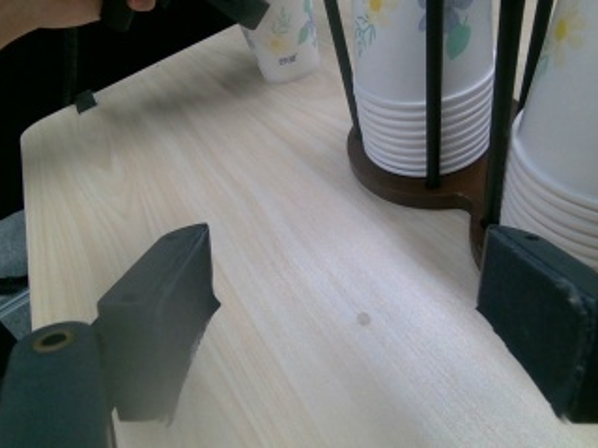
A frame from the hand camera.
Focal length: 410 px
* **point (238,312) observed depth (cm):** 20.5
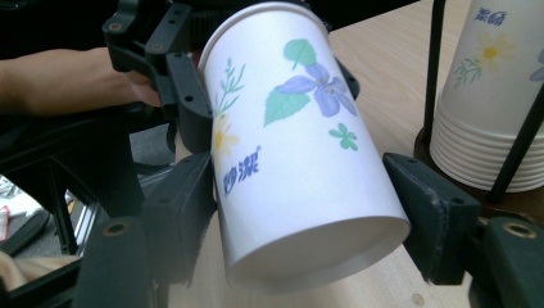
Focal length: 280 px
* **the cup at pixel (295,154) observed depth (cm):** 6.2
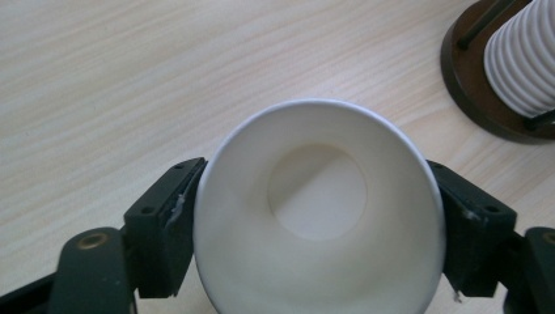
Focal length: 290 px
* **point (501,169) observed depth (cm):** 17.7
